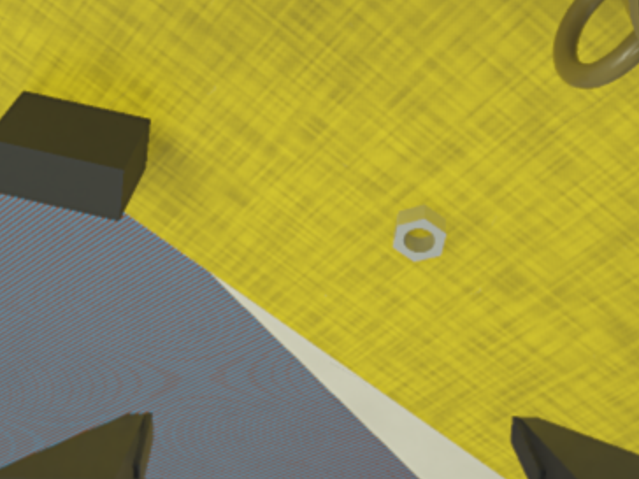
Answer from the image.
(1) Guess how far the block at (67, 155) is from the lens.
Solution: Maybe 428 millimeters.
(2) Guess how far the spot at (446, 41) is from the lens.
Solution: Maybe 422 millimeters.
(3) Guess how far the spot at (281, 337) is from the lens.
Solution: Maybe 560 millimeters.
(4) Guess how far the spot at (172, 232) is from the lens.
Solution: Maybe 515 millimeters.
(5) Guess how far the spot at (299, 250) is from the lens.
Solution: Maybe 512 millimeters.
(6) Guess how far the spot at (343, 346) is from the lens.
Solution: Maybe 555 millimeters.
